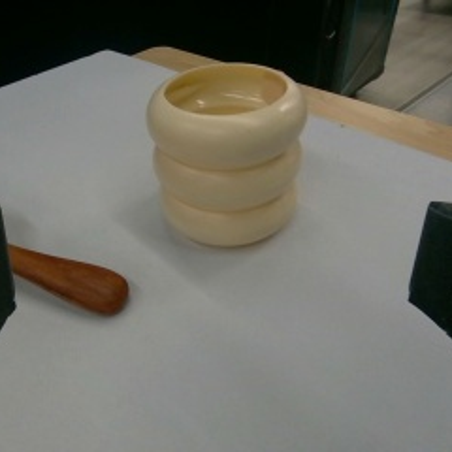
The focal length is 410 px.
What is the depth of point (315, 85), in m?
1.547
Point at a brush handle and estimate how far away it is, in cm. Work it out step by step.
Pixel: (83, 283)
Endpoints: (59, 296), (71, 260)
Size in the image = √((71 − 59)² + (296 − 260)²) = 38 px
Real size ≈ 2.4 cm
Distance = focal length × real size / size in the image = 410 × 2.4 / 38 = 25.9 cm
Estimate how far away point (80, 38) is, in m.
0.794
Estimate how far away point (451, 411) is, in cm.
19.7
